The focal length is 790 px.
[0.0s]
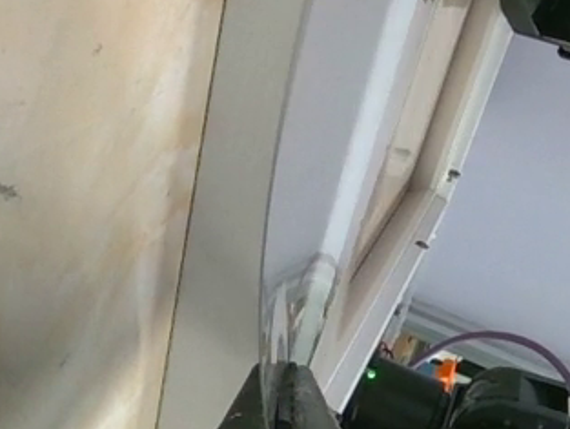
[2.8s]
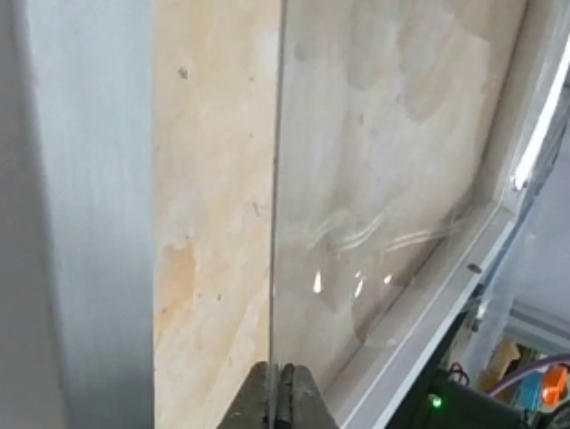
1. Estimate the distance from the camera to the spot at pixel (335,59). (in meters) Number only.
0.206
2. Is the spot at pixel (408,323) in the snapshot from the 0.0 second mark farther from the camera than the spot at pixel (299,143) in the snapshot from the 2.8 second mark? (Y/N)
Y
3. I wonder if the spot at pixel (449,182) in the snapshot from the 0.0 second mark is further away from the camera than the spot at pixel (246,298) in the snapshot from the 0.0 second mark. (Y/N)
Y
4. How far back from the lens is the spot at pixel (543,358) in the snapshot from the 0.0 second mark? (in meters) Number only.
0.897
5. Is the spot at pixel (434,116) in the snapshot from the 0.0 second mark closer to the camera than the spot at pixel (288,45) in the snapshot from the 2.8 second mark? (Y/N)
N
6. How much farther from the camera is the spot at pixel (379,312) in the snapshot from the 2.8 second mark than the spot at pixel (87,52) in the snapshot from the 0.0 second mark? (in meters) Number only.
0.247
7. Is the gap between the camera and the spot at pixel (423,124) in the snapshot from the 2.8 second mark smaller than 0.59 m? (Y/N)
Y
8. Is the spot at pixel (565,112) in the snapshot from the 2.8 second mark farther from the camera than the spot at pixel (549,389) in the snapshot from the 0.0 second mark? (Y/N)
Y
